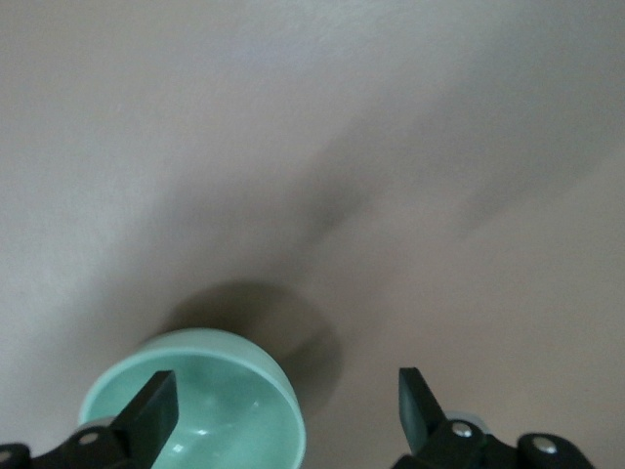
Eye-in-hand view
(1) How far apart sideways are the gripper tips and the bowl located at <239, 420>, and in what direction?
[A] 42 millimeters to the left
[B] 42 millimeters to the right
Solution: A
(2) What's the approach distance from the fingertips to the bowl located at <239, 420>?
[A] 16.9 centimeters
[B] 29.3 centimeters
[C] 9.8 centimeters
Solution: C
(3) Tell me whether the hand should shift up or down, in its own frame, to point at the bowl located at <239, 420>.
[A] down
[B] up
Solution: A
